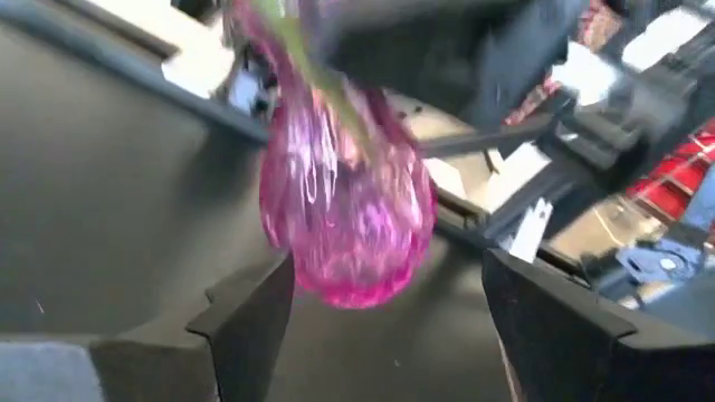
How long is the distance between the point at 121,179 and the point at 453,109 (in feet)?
0.920

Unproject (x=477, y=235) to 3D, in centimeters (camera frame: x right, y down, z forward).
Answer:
(16.0, 4.2, 49.2)

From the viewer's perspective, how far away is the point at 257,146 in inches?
15.90

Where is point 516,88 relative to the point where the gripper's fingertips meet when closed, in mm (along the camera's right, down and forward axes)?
(38, -54, 1)

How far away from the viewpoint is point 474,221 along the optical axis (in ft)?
1.641

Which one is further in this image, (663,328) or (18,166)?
(18,166)

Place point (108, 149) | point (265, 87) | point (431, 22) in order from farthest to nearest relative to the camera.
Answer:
1. point (265, 87)
2. point (108, 149)
3. point (431, 22)

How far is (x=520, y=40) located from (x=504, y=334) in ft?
0.269

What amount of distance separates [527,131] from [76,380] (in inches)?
16.60

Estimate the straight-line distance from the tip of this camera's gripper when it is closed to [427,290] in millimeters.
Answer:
298

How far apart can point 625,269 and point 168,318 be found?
0.651m

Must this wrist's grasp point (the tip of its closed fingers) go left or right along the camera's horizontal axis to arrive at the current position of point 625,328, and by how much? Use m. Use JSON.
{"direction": "right", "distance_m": 0.036}

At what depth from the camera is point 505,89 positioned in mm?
112

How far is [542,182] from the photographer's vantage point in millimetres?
438

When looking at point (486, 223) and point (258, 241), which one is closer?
point (258, 241)

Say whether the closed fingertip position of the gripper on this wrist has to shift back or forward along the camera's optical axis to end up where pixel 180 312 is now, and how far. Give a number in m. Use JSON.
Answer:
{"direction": "back", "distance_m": 0.044}

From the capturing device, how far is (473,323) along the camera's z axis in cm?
39.3

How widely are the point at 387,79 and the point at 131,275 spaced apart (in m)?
0.234

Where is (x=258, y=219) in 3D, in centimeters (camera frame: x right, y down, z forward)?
(-9.3, 1.4, 33.4)

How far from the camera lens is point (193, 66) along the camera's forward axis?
0.404 meters

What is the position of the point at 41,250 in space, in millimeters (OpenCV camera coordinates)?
(-199, 29, 224)

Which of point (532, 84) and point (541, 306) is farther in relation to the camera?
point (532, 84)

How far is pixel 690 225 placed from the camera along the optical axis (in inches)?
19.09

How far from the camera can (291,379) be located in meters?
0.252

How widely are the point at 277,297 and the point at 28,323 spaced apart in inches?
7.91

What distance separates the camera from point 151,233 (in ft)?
0.884

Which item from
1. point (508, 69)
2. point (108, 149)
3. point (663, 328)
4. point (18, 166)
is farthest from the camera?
point (108, 149)
